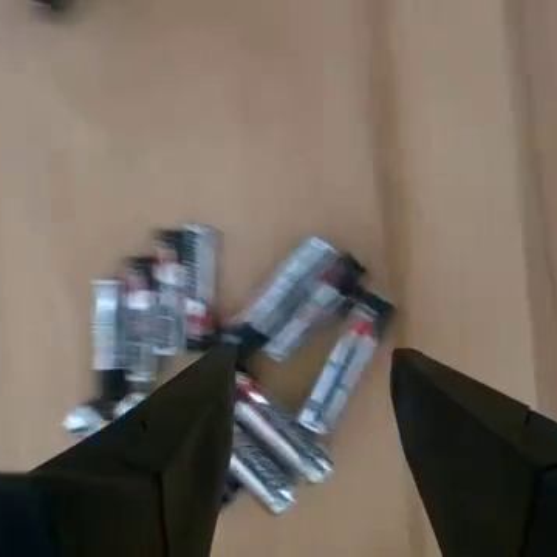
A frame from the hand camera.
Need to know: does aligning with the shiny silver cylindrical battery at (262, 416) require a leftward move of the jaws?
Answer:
yes
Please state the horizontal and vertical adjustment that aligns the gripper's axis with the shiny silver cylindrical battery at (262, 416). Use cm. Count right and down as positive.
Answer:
[-1.5, 4.2]
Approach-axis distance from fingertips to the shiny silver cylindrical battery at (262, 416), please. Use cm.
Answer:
4.3
